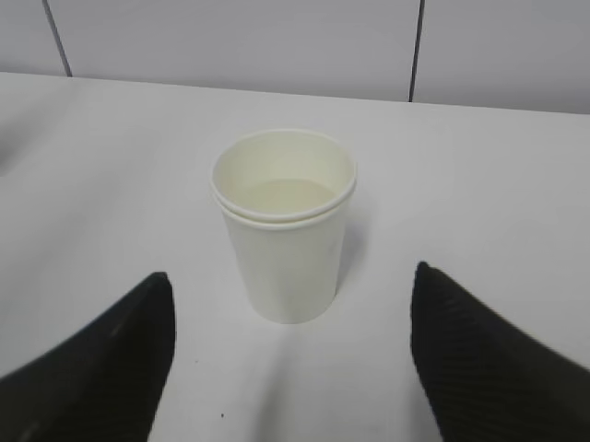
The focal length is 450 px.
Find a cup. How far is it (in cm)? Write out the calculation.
Pixel: (283, 183)
Endpoints: (259, 313), (292, 130)
Span in the image = sqrt((292 - 259)^2 + (313 - 130)^2) = 186 px
True span: about 10.5 cm
Depth = focal length * true span / span in the image = 450 * 10.5 / 186 = 25.4 cm
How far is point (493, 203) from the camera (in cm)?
32.8
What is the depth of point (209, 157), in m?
0.397
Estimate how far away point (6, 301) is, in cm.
28.0
